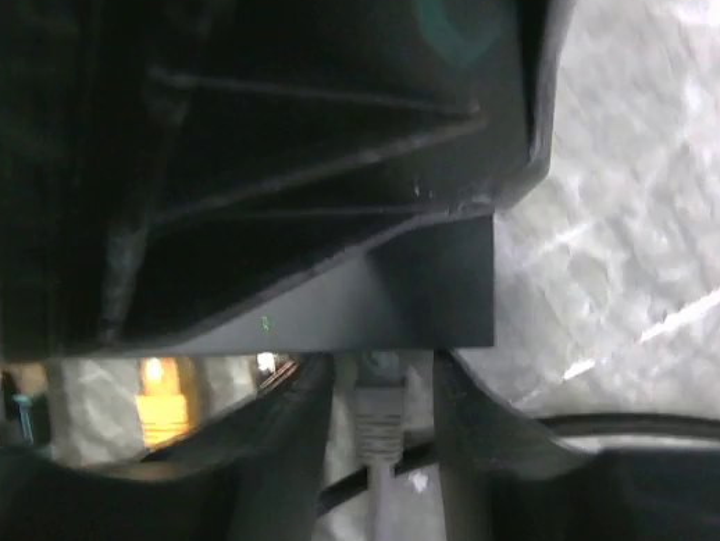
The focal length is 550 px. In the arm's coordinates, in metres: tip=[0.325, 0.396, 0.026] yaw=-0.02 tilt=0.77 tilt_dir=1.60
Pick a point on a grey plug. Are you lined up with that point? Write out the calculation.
Grey plug: at (378, 423)
Where the gripper would land if lowered vertically: (381, 352)
Offset right in the picture ≈ -0.001 m
Offset up in the picture ≈ -0.021 m
Picture right, in the arm's axes = (cos(yaw), sin(yaw)) = (cos(-0.02), sin(-0.02)) = (1.000, -0.020)
Picture up, in the arm's axes = (-sin(yaw), cos(yaw)) = (0.020, 1.000)
Move = offset right * picture right + offset up * picture up = -0.001 * (1.000, -0.020) + (-0.021) * (0.020, 1.000) = (-0.001, -0.021) m
Target = tip + move = (0.325, 0.396) + (-0.001, -0.021) = (0.324, 0.375) m
Distance to move = sqrt((-0.001)^2 + (-0.021)^2) = 0.021 m
Lined up (within 0.02 m)? 0.021 >= 0.02, so no
